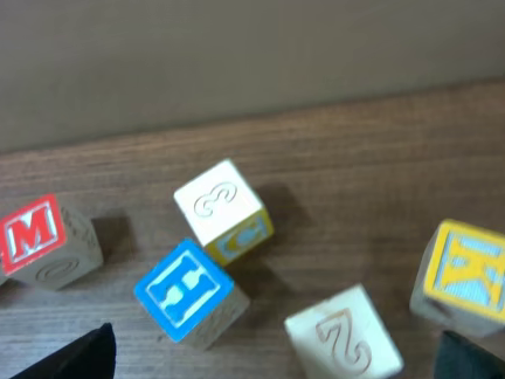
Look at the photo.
How much further along its pointing direction must the tool tip go to reach the level of the blue-lettered cube at pixel column 193, row 300? Tell me briefly. The blue-lettered cube at pixel column 193, row 300 is 45 mm ahead.
In order to align with the blue-lettered cube at pixel column 193, row 300, should the arm translate left or right? Tell me briefly. That's left.
